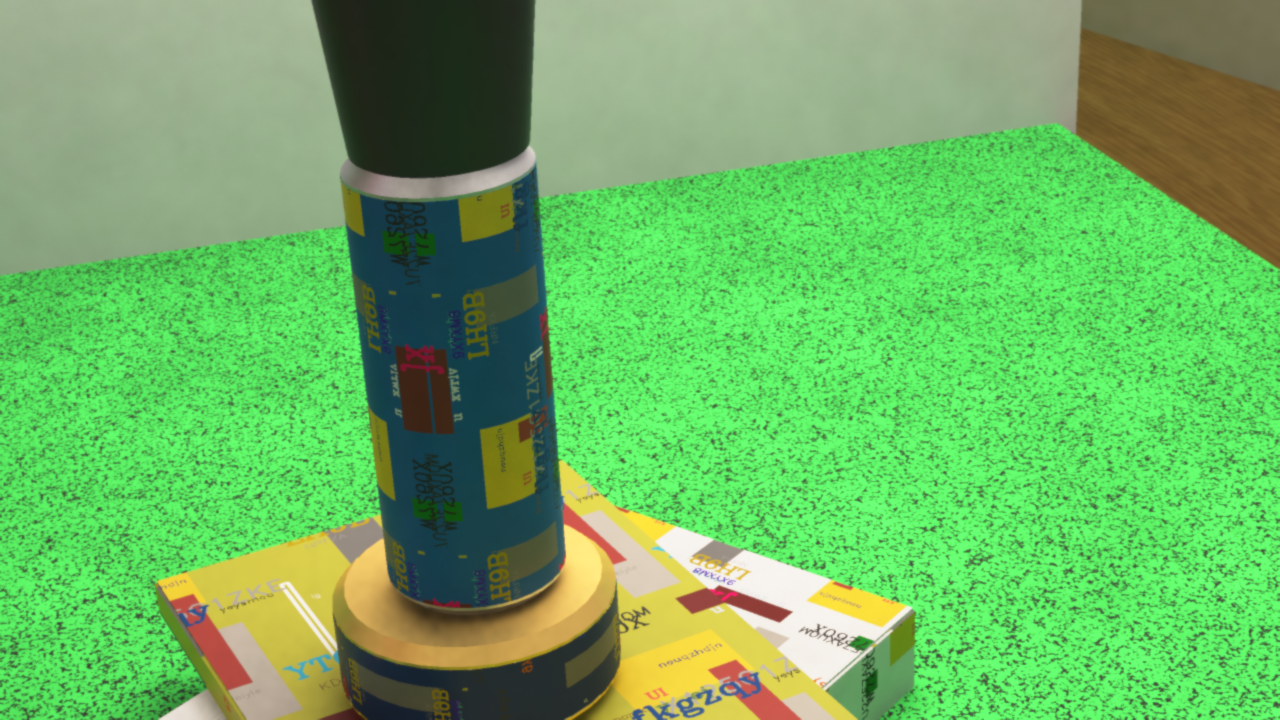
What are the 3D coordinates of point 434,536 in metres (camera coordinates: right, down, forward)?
(-0.058, 0.050, 0.566)

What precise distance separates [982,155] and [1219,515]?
0.41 meters

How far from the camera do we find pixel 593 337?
0.94 m

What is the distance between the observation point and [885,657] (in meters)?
0.65

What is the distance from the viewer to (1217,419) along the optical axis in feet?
2.73

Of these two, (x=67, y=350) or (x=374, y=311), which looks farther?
(x=67, y=350)

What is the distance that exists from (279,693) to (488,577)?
0.09 meters

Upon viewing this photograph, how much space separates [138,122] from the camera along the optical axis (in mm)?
1031

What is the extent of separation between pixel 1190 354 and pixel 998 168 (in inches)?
9.85

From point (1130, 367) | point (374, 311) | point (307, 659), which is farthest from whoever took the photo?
point (1130, 367)

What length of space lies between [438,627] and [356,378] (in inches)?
13.70

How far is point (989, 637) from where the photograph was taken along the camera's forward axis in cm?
69.6

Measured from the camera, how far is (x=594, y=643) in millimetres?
585

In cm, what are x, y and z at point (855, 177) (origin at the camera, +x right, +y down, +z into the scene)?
(11.9, -10.1, 111.1)

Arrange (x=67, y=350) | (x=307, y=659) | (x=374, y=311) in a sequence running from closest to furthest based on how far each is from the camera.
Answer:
(x=374, y=311), (x=307, y=659), (x=67, y=350)

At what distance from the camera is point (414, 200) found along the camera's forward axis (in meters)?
0.52

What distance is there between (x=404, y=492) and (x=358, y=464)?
27.5cm

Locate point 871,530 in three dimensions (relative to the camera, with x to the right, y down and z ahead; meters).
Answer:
(0.088, 0.065, 0.766)

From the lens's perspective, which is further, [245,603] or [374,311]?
[245,603]

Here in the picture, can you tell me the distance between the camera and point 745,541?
763 mm

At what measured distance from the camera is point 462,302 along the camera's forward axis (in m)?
0.54

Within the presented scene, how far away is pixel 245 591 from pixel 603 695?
0.14 metres

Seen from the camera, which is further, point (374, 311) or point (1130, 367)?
point (1130, 367)
